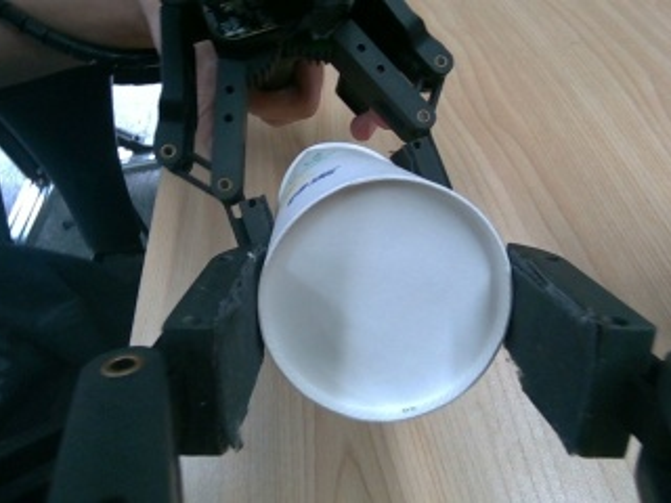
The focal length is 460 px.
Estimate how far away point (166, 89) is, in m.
0.157
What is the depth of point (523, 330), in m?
0.090
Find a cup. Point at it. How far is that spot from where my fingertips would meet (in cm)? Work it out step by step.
Where the fingertips would meet: at (379, 277), depth ≈ 11.2 cm
Cup: at (384, 290), depth ≈ 9.0 cm
Ahead = object depth - fingertip depth = 9.0 - 11.2 = -2.2 cm
Right of the fingertips ≈ -0.1 cm
Down from the fingertips ≈ 0.1 cm
Distance = √(ahead² + right² + down²) = √((-2.2)² + (-0.1)² + 0.1²) = 2.2 cm
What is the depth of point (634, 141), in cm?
26.7
